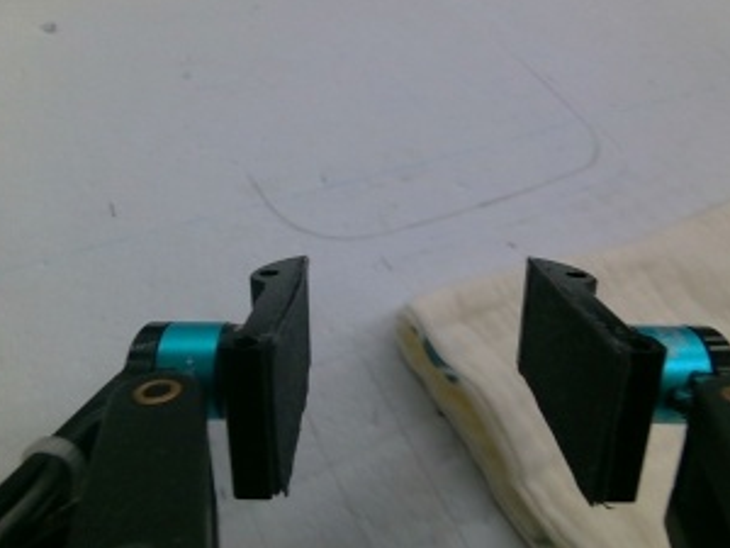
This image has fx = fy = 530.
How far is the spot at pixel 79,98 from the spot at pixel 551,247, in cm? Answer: 17.0 cm
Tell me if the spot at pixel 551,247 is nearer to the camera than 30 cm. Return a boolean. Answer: true
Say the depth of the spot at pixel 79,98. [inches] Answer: 7.2 in
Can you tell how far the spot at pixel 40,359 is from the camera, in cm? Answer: 12.6 cm
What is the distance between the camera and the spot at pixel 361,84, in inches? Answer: 8.4 in
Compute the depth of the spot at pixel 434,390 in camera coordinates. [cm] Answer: 13.5 cm
